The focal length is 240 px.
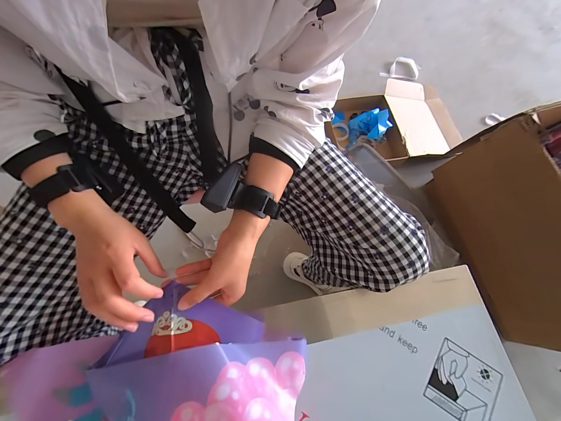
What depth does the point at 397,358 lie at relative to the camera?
1.244ft

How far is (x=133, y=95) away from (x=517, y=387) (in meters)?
0.64

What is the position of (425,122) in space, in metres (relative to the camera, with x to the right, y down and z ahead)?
(0.663, -0.399, 1.082)

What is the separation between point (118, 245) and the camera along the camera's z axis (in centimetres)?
26.4

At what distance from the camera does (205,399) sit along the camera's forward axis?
0.872 ft

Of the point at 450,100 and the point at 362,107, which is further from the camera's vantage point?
the point at 450,100

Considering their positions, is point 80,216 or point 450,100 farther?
point 450,100

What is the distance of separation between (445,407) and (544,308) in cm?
69.5

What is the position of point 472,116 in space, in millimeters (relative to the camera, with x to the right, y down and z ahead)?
(899, -441, 1109)

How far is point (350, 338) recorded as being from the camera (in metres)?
0.45

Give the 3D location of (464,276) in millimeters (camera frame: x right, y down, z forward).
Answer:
(317, 114, 409)

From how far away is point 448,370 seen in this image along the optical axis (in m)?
0.36

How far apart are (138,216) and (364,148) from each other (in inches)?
27.10

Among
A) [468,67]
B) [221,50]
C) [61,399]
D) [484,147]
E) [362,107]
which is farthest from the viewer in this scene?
[468,67]

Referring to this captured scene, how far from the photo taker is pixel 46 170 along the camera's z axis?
0.910ft

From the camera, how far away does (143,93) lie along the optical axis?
27.0cm

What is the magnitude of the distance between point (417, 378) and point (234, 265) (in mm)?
323

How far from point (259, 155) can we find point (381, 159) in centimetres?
60.5

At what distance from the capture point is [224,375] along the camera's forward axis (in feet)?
0.92

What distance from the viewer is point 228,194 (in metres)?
0.31

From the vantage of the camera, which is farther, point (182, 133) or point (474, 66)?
point (474, 66)

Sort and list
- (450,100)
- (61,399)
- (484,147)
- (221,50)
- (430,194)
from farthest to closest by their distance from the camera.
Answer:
(450,100) → (430,194) → (484,147) → (61,399) → (221,50)

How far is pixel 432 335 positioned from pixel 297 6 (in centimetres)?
46.3
